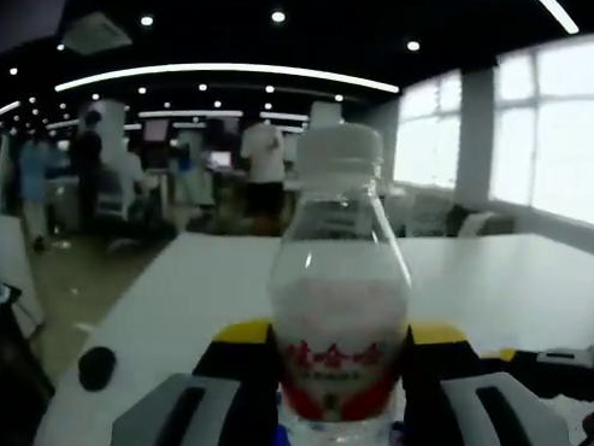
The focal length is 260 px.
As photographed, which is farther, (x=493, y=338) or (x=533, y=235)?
(x=533, y=235)

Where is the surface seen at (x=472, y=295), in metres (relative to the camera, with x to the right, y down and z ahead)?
(0.506, 0.225, 0.600)

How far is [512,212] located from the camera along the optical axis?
192.2 cm

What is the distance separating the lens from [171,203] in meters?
3.316

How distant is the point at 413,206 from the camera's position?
7.746 feet

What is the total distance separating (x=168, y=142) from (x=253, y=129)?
1.268 meters

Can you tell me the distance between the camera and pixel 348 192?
0.086m

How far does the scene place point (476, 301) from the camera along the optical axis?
22.39 inches

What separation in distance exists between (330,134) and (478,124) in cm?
326.2

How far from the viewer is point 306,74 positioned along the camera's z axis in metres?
3.573

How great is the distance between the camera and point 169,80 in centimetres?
397.9

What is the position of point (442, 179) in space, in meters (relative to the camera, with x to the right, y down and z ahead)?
(2.006, -0.606, 3.099)

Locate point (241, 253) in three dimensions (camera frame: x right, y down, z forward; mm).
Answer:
(-201, 110, 903)

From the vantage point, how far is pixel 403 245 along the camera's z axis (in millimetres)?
1100

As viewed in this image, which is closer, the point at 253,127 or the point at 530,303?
the point at 530,303

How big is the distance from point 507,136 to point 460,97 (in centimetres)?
96.7

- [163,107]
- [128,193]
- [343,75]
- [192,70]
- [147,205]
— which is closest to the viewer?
[128,193]

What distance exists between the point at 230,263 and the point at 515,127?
287.6 cm

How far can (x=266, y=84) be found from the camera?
452.9 cm

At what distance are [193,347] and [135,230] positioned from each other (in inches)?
109.86

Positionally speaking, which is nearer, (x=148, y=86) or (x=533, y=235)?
(x=533, y=235)

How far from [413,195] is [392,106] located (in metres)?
2.861

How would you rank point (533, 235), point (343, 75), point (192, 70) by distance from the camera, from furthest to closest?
1. point (192, 70)
2. point (343, 75)
3. point (533, 235)
